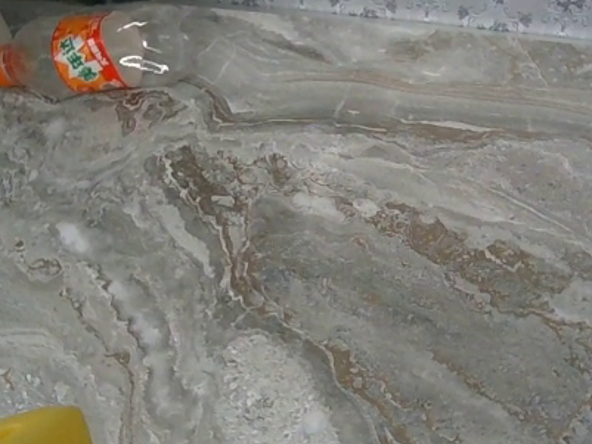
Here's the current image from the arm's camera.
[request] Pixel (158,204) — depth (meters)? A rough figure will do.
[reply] 0.39 m
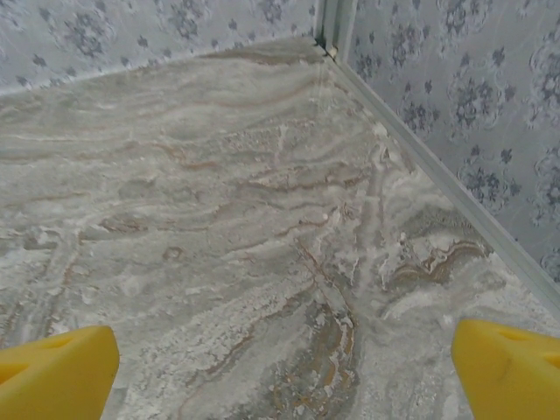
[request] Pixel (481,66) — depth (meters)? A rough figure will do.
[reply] 0.30 m
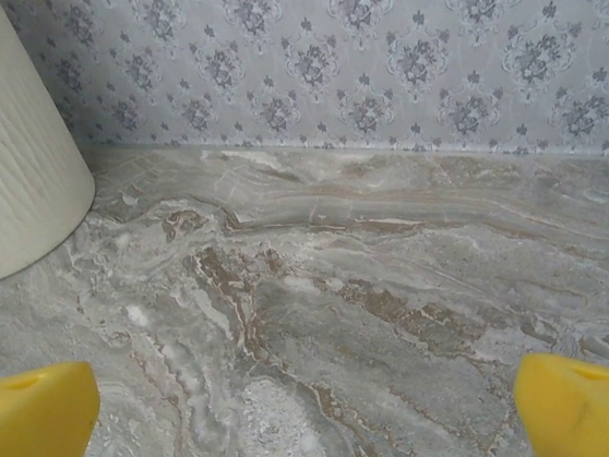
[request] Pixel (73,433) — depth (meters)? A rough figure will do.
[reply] 0.09 m
